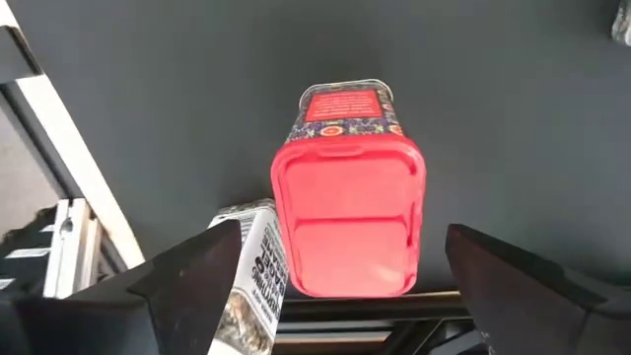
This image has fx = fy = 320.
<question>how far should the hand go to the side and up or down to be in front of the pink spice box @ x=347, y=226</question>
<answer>left: 0.1 cm, up: 0.5 cm</answer>
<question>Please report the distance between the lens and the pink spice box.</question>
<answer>10.4 cm</answer>
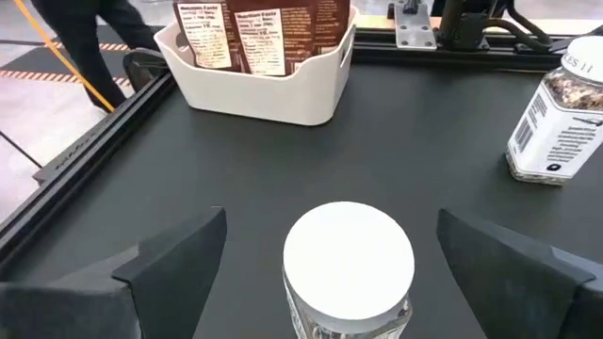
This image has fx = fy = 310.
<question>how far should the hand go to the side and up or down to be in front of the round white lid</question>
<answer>right: 0.5 cm, down: 0.8 cm</answer>
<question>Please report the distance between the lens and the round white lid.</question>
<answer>10.4 cm</answer>
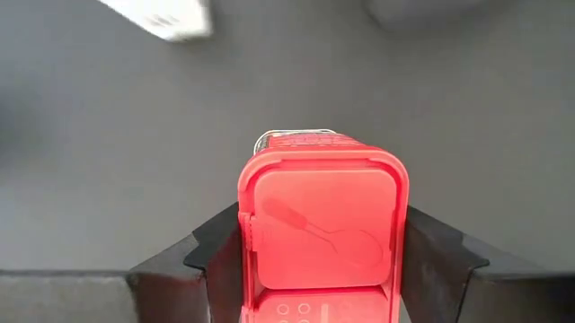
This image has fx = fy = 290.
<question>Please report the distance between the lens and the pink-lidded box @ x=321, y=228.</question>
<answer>7.7 cm</answer>
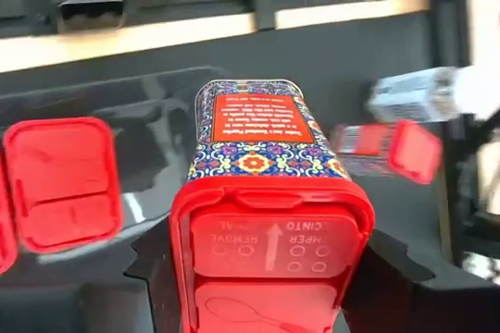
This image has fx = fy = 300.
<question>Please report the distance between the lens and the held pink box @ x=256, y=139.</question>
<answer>8.1 cm</answer>
